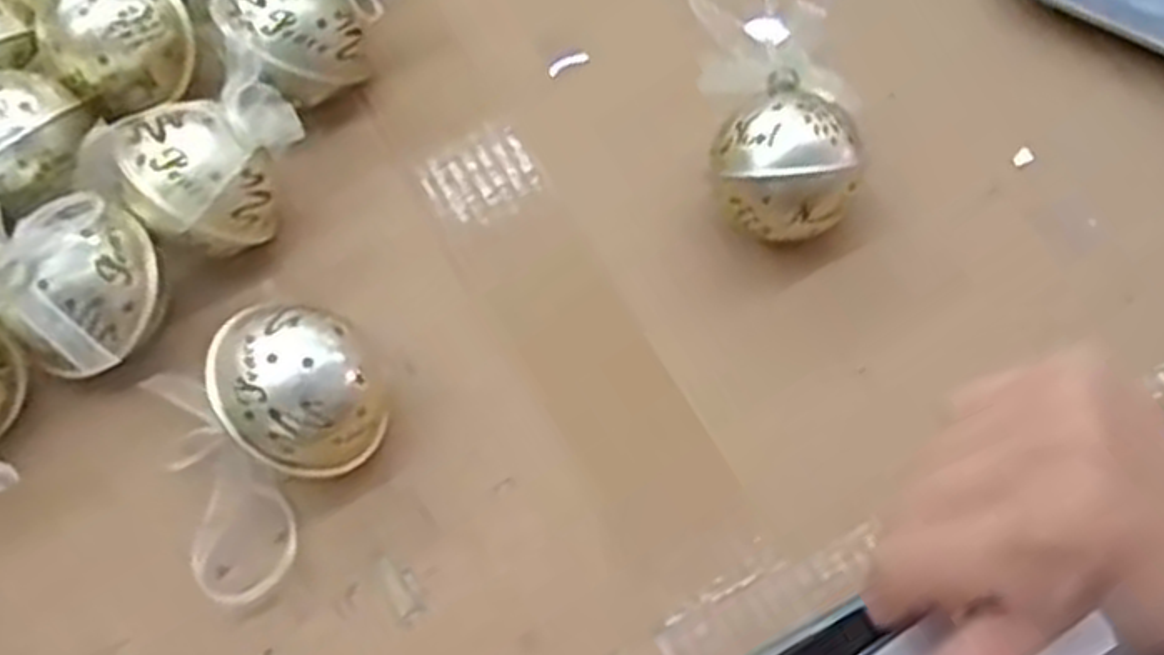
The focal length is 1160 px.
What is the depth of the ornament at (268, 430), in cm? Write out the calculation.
Edges: (191, 545), (389, 396)
True size ≈ 8.2 cm
Size in pixels = √((389 − 191)² + (545 − 396)²) = 248 px
Distance = focal length × true size / size in pixels = 1160 × 8.2 / 248 = 38.4 cm
